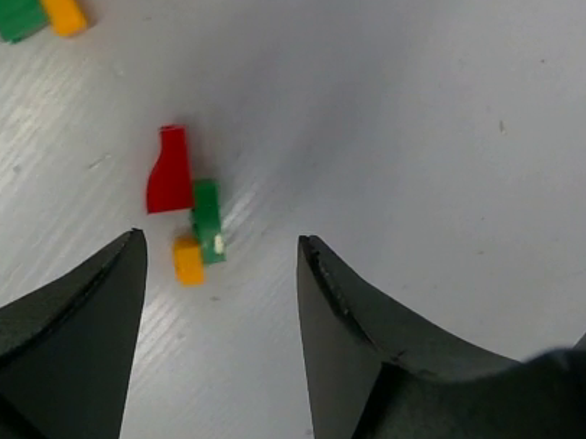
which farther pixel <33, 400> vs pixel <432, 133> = pixel <432, 133>
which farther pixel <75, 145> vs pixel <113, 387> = pixel <75, 145>
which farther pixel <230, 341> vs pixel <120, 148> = pixel <230, 341>
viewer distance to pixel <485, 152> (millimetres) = 261
